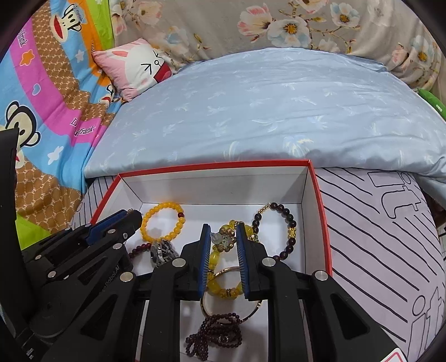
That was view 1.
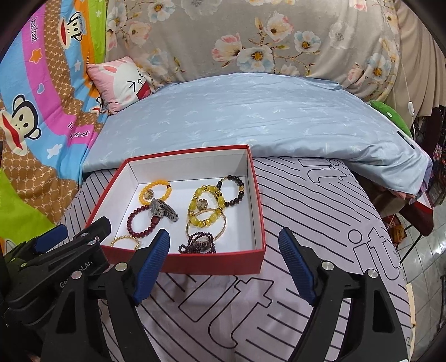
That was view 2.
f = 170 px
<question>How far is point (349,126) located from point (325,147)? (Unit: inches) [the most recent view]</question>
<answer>8.0</answer>
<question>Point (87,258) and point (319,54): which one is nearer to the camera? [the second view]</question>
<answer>point (87,258)</answer>
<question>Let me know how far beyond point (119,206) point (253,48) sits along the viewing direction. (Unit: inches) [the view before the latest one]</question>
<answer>18.5</answer>
